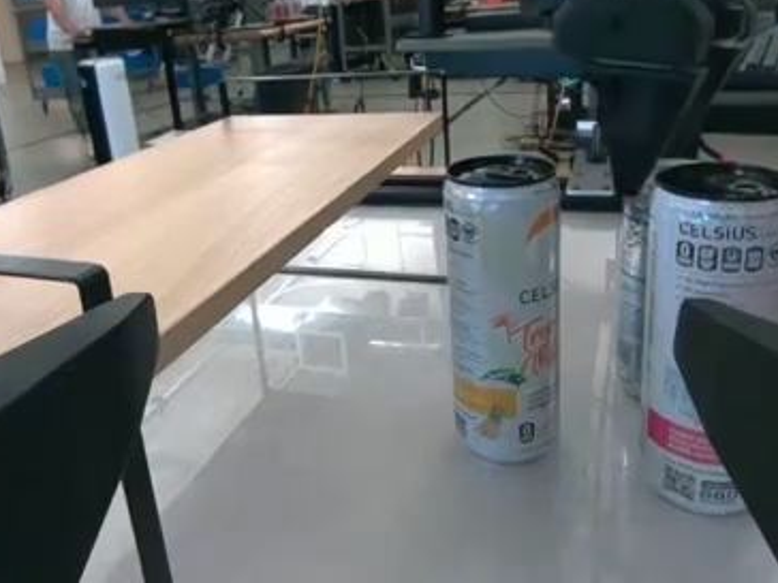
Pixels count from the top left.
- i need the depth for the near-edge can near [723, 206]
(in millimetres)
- 275 millimetres
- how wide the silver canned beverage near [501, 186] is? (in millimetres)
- 54 millimetres
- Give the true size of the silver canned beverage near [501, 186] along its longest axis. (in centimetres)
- 16.4 centimetres
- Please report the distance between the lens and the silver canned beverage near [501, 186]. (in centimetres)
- 32.4 centimetres
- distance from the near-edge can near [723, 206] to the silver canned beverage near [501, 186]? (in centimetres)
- 9.3 centimetres
